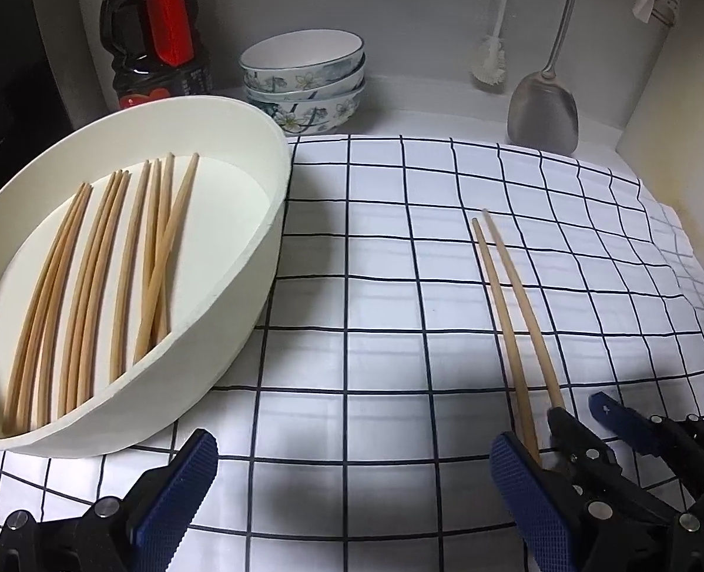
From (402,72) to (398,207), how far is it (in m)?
0.217

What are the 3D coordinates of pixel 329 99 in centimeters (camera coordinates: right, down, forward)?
(-2.0, -16.5, 28.8)

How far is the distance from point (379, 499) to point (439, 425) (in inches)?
2.00

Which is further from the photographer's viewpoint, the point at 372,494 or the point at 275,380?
the point at 275,380

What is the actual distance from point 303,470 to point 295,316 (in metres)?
0.091

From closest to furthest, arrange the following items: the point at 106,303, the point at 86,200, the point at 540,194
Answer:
the point at 106,303, the point at 86,200, the point at 540,194

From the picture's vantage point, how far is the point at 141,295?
0.195m

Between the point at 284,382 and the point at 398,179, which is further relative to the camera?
the point at 398,179

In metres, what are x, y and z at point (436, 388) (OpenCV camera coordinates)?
(0.047, 0.056, 0.190)

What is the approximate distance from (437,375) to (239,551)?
14.2 centimetres

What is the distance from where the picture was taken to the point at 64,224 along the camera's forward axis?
0.763ft

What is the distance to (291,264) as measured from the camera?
0.790 feet

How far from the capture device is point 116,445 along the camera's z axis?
13.1cm

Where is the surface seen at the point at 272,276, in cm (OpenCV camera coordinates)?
(-4.3, -0.6, 19.5)

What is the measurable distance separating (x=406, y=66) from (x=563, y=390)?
1.230ft

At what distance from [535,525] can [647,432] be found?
0.421ft

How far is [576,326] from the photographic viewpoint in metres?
0.219

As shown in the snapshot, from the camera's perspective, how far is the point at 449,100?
15.51 inches

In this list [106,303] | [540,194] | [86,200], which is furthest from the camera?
[540,194]

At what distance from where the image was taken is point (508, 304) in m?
0.227

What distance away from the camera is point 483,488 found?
155 mm

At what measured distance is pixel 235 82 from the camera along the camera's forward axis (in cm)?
36.1
